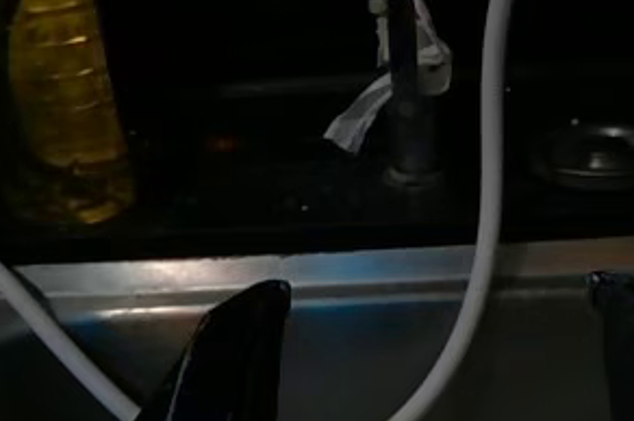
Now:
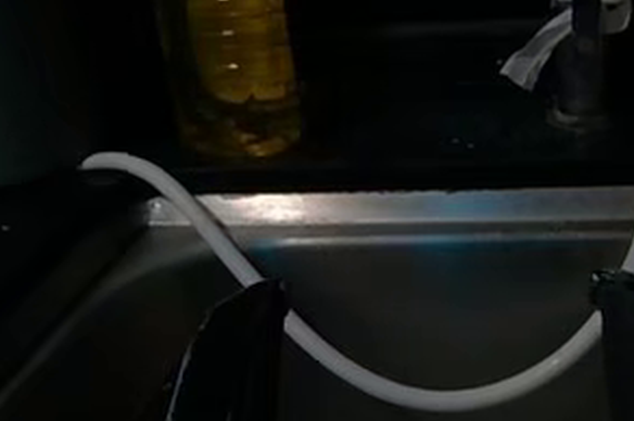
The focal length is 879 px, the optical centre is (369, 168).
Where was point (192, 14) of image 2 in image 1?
[14, 77]
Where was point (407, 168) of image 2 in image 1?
[239, 232]
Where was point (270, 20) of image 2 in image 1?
[94, 82]
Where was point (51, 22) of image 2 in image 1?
out of view
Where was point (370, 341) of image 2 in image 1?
hidden
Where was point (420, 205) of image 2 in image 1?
[252, 270]
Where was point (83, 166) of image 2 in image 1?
out of view
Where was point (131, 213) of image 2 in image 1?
out of view
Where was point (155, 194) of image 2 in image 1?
out of view
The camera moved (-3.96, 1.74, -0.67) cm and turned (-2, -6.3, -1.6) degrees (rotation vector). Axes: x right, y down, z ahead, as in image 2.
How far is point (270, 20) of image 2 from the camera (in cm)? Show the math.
In image 1: (94, 82)
Lens distortion: small
Corrected for the turn = (94, 82) rotated by (2, 6.3, 1.6) degrees = (199, 48)
Parallax in x = 199 - 270 = -71 px
Pixels from centre = 199 - 369 = -170 px
Depth = (focal length * move right - pixels from centre * move ahead) / parallax = (879 * (-3.96) - (-170) * (-0.67)) / (-71) = (-3480.84 - 113.9) / (-71) = -3594.74 / (-71) = 50.6 cm
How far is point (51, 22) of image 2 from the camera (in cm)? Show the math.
In image 1: out of view, so can't triangulate
Estimated depth ≈ 50.5 cm
